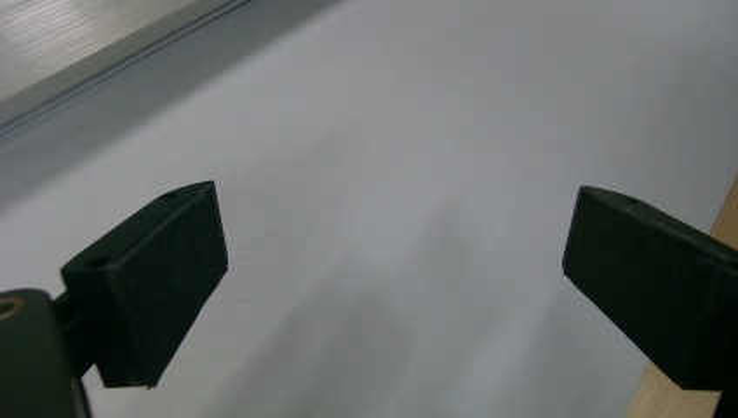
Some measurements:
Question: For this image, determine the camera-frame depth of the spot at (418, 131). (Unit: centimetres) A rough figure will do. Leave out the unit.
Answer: 18

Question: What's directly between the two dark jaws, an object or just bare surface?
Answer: just bare pale grey surface

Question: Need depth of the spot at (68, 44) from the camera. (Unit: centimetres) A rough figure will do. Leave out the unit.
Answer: 19

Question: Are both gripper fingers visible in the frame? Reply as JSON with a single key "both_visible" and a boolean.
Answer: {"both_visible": true}

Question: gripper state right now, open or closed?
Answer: open

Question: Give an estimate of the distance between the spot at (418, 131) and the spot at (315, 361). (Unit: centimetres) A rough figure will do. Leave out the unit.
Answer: 11

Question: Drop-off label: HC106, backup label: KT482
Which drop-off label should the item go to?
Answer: The item should go to drop-off label HC106.

